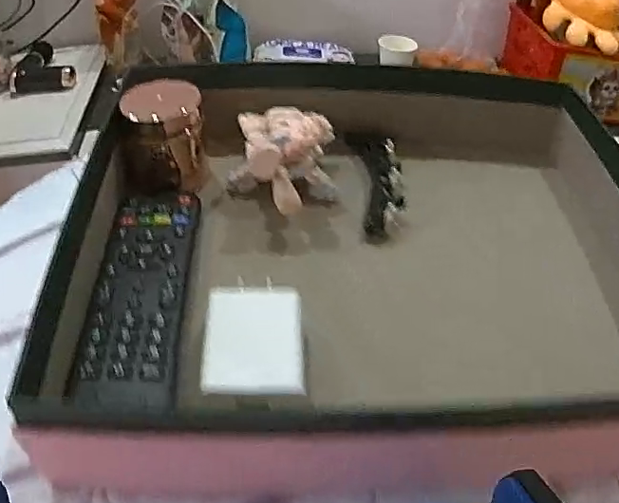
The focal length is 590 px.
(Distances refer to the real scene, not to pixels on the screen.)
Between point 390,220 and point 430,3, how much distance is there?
0.97 meters

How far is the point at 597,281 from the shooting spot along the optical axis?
0.959ft

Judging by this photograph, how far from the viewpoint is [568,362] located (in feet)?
0.83

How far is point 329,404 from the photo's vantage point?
9.08 inches

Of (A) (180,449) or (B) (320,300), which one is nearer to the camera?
(A) (180,449)

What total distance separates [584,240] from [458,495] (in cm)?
17.9

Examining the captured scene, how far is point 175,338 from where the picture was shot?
23.2 centimetres

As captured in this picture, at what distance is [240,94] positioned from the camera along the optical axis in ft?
1.11

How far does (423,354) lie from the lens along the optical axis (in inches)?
9.93

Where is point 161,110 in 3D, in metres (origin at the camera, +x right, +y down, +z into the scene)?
(-0.075, -0.074, 0.292)

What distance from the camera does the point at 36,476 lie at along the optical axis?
0.20m

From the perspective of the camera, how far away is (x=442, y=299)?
0.28 metres

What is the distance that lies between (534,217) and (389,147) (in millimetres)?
95

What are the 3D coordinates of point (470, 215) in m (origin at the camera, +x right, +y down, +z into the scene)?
(0.091, -0.021, 0.323)

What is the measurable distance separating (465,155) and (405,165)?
1.71 inches

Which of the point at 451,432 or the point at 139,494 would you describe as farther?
the point at 139,494

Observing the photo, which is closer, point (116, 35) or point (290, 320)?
point (290, 320)
